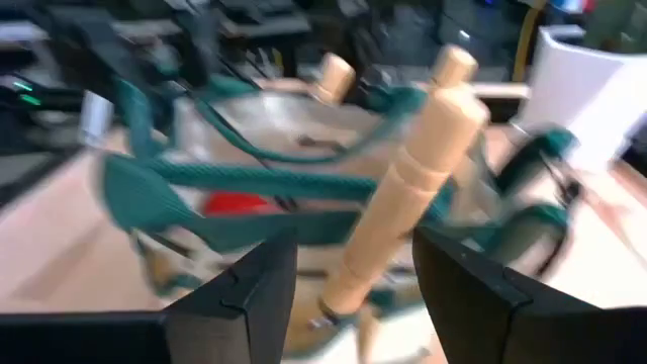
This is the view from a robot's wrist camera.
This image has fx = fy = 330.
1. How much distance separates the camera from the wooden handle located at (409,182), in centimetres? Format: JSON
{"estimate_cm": 9.4}
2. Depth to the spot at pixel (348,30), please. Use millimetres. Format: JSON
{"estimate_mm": 487}
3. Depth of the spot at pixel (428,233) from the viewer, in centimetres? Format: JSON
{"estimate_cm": 9.8}
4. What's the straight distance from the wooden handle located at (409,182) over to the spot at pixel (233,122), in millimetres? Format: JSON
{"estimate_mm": 139}
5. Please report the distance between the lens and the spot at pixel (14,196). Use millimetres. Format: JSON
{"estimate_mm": 367}
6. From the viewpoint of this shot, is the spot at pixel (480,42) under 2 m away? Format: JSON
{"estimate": false}
